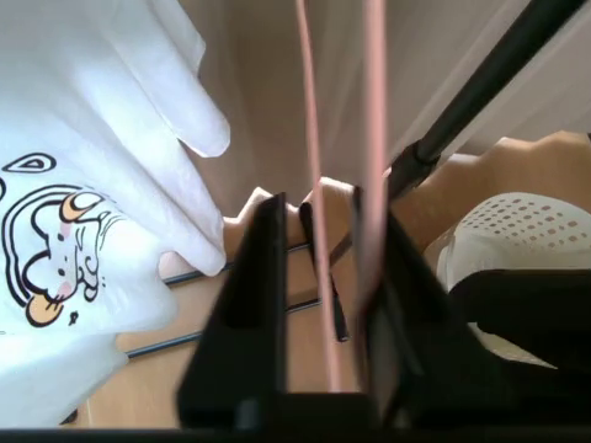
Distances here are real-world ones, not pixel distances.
point [502, 170] → point [88, 414] length: 1.43 m
point [502, 170] behind point [192, 119] (depth): 0.91 m
estimated depth of point [88, 414]: 1.05 m
camera-to-point [117, 149] distance: 0.36 m
